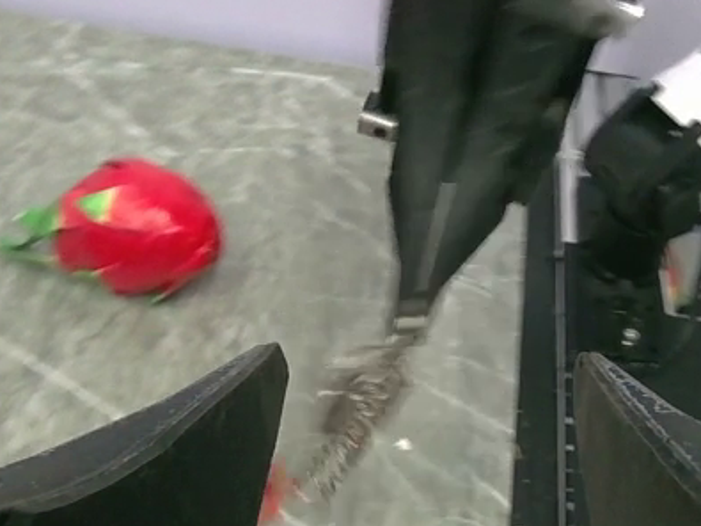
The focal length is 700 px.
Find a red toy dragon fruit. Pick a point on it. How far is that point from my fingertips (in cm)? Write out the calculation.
Where the fingertips would meet: pixel (426, 366), depth: about 14.9 cm
Red toy dragon fruit: pixel (133, 226), depth: about 44.2 cm
Forward = object depth - fingertip depth = 44.2 - 14.9 = 29.3 cm
Right of the fingertips: about -19.8 cm
Down from the fingertips: about -5.4 cm
Distance = sqrt(forward^2 + right^2 + down^2) = sqrt(29.3^2 + (-19.8)^2 + (-5.4)^2) = 35.8 cm
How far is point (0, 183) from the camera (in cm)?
56.5
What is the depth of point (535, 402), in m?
0.494
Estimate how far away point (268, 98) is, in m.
0.682
